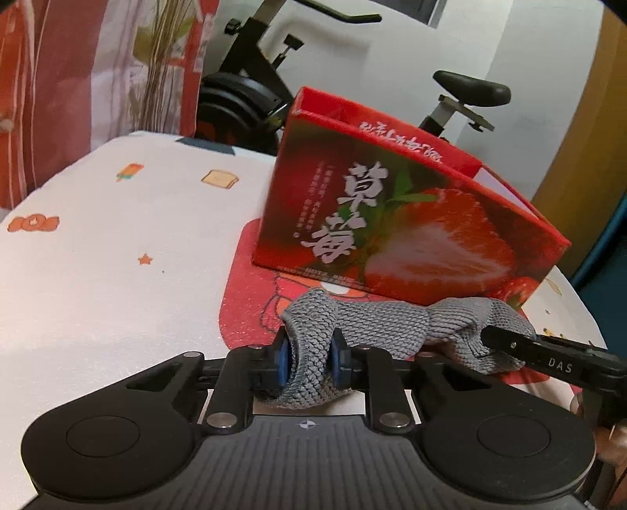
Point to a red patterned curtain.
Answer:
(59, 79)

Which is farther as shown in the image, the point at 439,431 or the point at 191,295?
the point at 191,295

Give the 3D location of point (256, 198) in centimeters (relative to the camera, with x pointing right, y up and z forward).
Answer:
(-6.0, 7.3, 32.2)

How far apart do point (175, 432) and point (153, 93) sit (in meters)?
0.55

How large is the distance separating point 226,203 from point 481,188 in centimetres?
24.2

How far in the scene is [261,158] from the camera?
42.5 cm

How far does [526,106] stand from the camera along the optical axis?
0.61 m

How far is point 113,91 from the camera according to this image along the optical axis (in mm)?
292

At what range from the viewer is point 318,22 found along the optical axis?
76.8 cm

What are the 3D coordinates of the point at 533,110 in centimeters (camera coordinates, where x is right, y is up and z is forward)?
(66.4, 45.2, 58.3)

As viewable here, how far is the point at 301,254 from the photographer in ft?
0.75

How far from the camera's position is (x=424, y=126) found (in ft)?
2.43

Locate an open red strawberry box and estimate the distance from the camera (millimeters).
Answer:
[412, 220], 206 millimeters

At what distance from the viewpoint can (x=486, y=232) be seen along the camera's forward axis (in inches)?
8.24

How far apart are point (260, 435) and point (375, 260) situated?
192 millimetres

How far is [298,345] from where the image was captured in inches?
4.54

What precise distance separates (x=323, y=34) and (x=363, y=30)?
0.14 metres

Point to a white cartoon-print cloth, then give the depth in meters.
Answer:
(118, 255), 0.194 meters

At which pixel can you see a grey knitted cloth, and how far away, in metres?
(376, 326), 0.168 metres

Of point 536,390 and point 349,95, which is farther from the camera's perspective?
point 349,95

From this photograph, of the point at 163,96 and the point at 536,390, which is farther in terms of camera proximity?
the point at 163,96
